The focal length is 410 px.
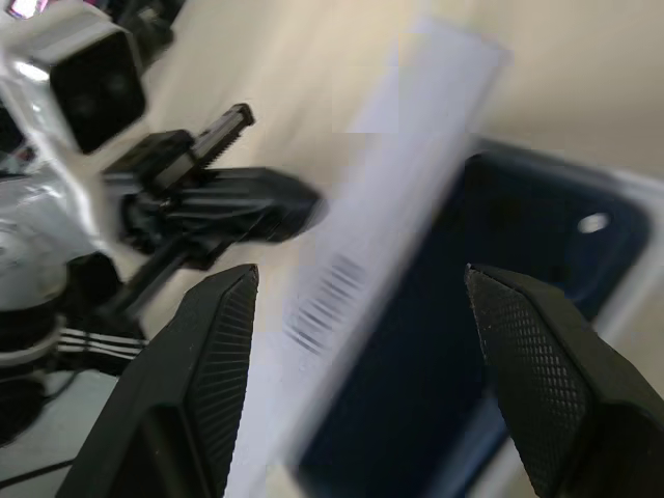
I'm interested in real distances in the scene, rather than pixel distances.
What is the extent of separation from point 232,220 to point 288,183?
0.03 m

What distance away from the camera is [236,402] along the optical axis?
7.7 centimetres

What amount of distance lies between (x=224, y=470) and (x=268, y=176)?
0.13 meters

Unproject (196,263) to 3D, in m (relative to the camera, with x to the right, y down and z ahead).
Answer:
(-0.064, 0.007, 0.200)

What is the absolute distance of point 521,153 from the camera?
168mm

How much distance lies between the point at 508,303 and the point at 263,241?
122 mm

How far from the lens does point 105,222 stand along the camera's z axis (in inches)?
7.38

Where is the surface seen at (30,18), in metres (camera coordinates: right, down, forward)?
(-0.116, -0.091, 0.159)

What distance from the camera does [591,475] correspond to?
0.06 metres

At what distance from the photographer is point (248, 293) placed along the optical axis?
89 millimetres

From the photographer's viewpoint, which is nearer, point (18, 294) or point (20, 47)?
point (20, 47)

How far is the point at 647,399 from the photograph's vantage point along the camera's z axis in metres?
0.06

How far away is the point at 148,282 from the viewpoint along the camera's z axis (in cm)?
18.7

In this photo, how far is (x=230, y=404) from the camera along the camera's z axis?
74 mm

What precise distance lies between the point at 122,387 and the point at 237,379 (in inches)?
0.88

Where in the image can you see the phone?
(538,270)

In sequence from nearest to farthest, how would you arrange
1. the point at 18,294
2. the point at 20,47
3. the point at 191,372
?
the point at 191,372, the point at 20,47, the point at 18,294

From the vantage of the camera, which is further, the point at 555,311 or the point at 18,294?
the point at 18,294
